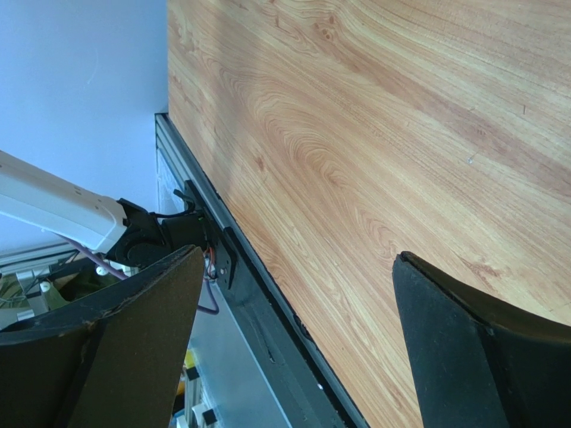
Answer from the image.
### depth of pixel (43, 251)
Roughly 0.845 metres.

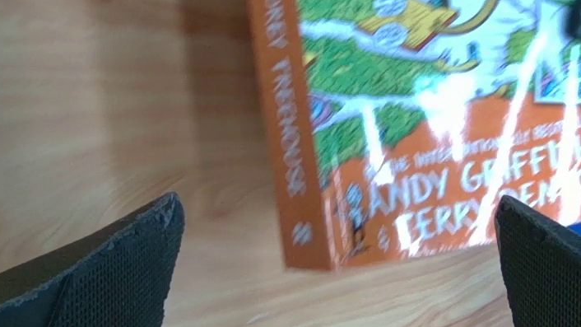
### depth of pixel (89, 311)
Roughly 0.101 metres.

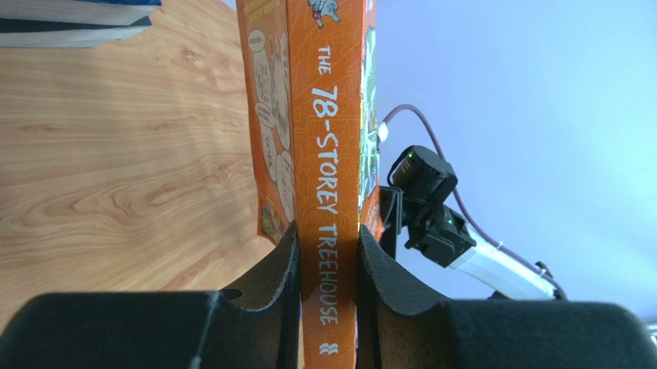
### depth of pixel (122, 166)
Roughly 0.333 metres.

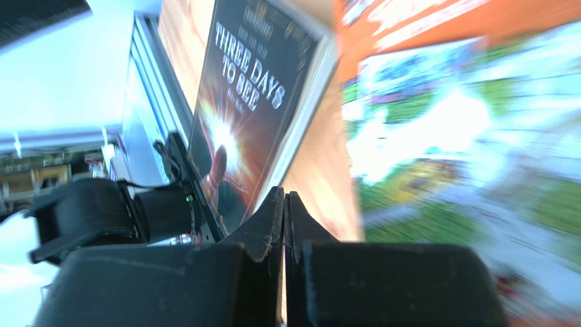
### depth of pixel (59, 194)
Roughly 0.283 metres.

